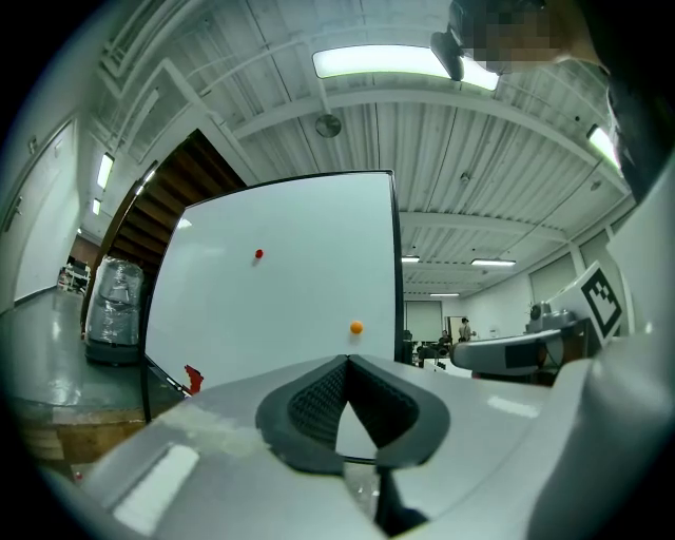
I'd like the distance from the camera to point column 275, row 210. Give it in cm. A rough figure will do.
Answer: 51 centimeters
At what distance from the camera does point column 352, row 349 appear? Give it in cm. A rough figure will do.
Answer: 33 centimeters
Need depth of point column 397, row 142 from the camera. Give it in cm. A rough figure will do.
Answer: 129 centimeters
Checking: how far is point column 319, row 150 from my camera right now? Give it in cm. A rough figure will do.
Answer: 146 centimeters
